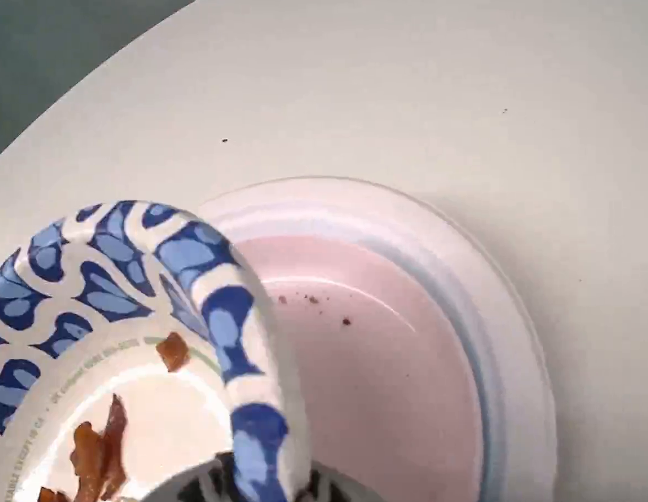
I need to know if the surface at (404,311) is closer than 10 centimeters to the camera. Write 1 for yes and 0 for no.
0

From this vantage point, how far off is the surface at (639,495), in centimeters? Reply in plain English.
From the lens, the surface at (639,495) is about 16.0 centimeters away.

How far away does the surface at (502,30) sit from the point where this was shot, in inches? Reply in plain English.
The distance between the lens and the surface at (502,30) is 14.3 inches.

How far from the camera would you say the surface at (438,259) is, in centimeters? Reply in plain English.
From where the picture was taken, the surface at (438,259) is about 21.0 centimeters away.

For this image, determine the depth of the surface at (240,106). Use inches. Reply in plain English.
The surface at (240,106) appears at a camera distance of 18.1 inches.

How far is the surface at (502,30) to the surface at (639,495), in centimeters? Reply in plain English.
The segment joining the surface at (502,30) and the surface at (639,495) has a length of 30.1 centimeters.

